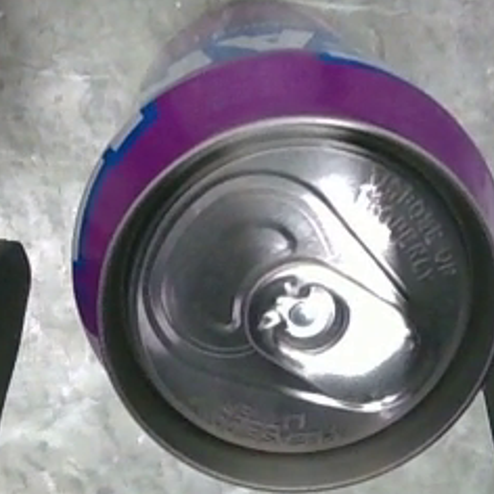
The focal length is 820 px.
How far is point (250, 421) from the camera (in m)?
0.112
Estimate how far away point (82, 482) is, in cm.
24.4
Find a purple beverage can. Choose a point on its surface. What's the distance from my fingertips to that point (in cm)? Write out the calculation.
Where the fingertips would meet: at (262, 270), depth ≈ 14.9 cm
Purple beverage can: at (287, 266), depth ≈ 10.5 cm
Forward = object depth − fingertip depth = 10.5 − 14.9 = -4.4 cm
Right of the fingertips ≈ 0.3 cm
Down from the fingertips ≈ -0.6 cm
Total distance = √(forward² + right² + down²) = √((-4.4)² + 0.3² + (-0.6)²) = 4.5 cm
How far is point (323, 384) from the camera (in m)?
0.110
